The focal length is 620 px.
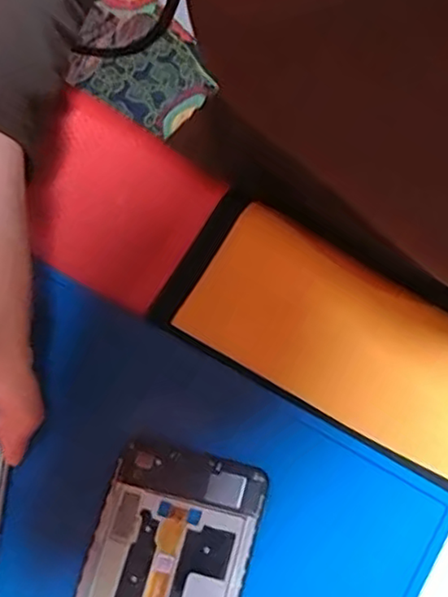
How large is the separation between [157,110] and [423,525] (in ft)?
3.382

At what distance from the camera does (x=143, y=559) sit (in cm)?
27.7

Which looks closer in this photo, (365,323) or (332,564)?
(332,564)

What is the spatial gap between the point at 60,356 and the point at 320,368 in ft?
0.432

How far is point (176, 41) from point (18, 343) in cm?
104.2

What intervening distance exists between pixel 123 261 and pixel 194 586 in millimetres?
166

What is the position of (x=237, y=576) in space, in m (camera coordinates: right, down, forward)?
(0.006, 0.124, 0.268)

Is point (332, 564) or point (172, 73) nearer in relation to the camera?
point (332, 564)

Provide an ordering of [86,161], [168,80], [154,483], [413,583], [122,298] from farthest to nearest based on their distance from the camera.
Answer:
1. [168,80]
2. [86,161]
3. [122,298]
4. [154,483]
5. [413,583]

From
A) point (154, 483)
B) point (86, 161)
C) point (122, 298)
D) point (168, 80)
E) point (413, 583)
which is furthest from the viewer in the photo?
point (168, 80)

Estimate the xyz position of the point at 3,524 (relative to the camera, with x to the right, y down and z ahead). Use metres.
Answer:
(-0.102, 0.105, 0.291)

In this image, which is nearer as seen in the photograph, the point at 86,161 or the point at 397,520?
the point at 397,520

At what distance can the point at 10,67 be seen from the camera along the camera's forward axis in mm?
292

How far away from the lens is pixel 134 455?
290 millimetres

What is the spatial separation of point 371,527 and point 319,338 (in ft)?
0.318

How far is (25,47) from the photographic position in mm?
303

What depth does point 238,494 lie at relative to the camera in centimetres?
27.7

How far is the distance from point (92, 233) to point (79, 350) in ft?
0.223

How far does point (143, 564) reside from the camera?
0.905 feet

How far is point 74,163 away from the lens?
0.361 m

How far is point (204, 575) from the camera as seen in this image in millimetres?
271

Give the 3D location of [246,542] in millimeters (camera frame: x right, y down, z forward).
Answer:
(10, 110, 272)

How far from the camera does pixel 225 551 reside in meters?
0.273
